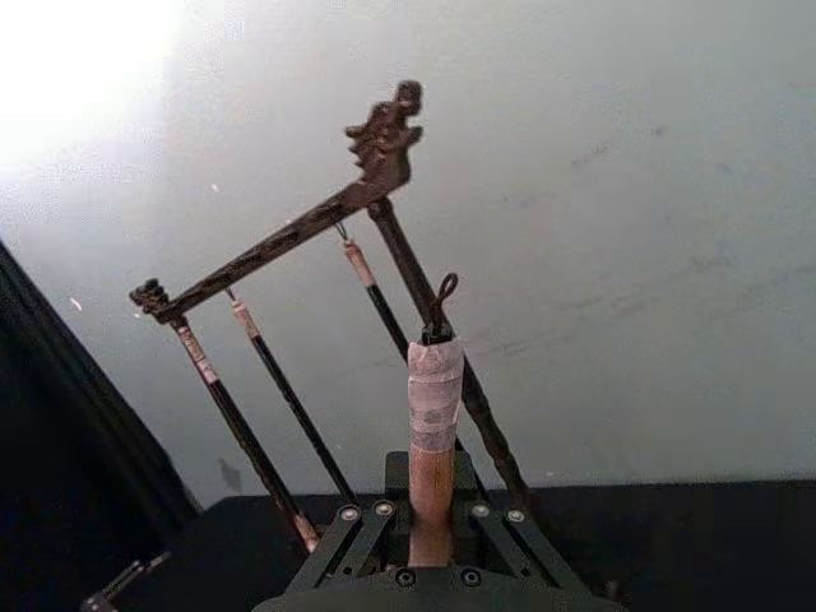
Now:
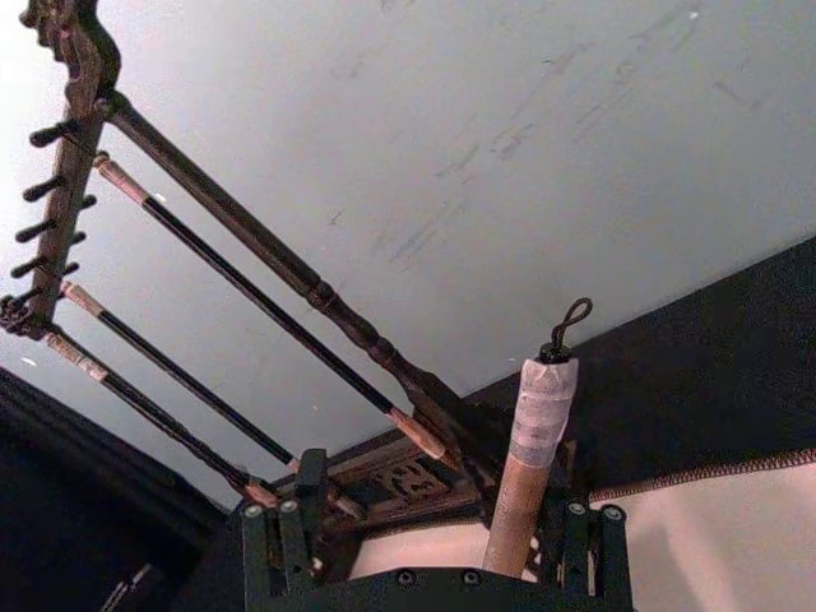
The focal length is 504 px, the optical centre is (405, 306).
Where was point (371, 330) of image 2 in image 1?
[505, 445]
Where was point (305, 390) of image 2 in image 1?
[339, 430]
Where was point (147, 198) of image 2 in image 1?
[373, 284]
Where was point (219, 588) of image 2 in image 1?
[187, 587]
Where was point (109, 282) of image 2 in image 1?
[199, 273]
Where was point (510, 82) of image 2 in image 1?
[654, 262]
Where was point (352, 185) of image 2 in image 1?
[475, 284]
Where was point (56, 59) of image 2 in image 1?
[358, 163]
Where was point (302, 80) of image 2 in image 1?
[473, 192]
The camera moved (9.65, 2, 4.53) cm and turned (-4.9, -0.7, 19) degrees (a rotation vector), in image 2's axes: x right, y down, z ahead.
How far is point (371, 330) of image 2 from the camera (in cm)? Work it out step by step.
In image 1: (505, 445)
Lens distortion: small
Without the rotation = (505, 445) rotated by (4.9, 0.7, -19) degrees = (542, 360)
Disparity in x = 542 - 371 = 171 px
Pixels from centre = 542 - 405 = 137 px
Depth = (focal length × move right - pixels from centre × move ahead) / disparity = (504 × 9.65 - 137 × 4.53) / 171 = (4863.6 - 620.61) / 171 = 4242.99 / 171 = 24.8 cm
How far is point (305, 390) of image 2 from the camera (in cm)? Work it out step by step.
In image 1: (339, 430)
Lens distortion: small
Without the rotation = (339, 430) rotated by (4.9, 0.7, -19) degrees = (382, 399)
Disparity in x = 382 - 305 = 77 px
Pixels from centre = 382 - 405 = -23 px
Depth = (focal length × move right - pixels from centre × move ahead) / disparity = (504 × 9.65 - (-23) × 4.53) / 77 = (4863.6 - (-104.19)) / 77 = 4967.79 / 77 = 64.5 cm
